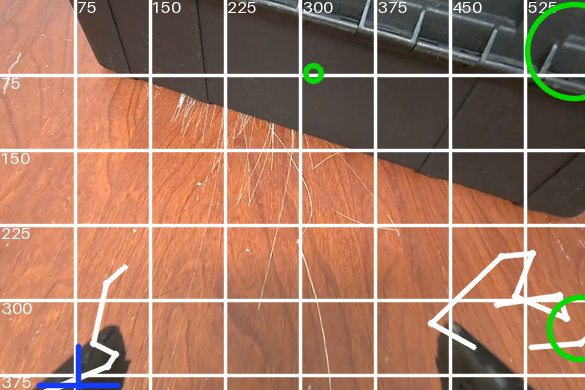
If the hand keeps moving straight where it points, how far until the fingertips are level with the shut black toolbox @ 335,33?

Approximately 4.5 in.

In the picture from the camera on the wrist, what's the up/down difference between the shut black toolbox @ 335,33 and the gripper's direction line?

Move 2.8 in up.

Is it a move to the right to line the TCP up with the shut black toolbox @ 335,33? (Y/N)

Y.

